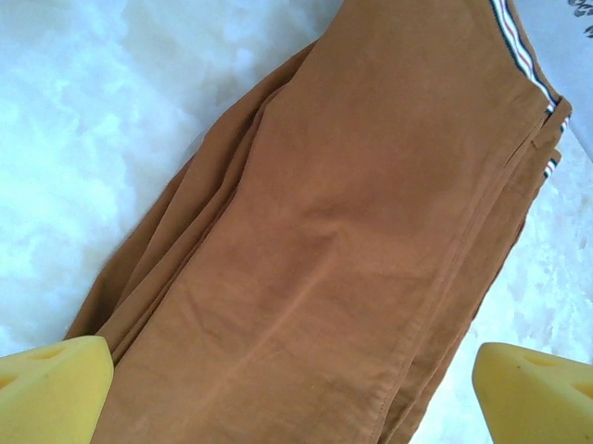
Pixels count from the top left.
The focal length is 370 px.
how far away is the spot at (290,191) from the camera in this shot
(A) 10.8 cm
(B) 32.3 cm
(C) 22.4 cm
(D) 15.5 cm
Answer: (C)
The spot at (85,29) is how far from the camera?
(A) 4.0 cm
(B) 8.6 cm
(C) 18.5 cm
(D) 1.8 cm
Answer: (C)
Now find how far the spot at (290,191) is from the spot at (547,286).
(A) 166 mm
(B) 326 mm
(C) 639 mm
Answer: (B)
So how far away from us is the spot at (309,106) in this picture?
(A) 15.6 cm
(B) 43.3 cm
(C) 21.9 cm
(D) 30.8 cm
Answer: (C)
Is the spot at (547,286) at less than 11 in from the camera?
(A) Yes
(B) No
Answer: (B)
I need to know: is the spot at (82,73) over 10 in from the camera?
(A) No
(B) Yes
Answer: (A)
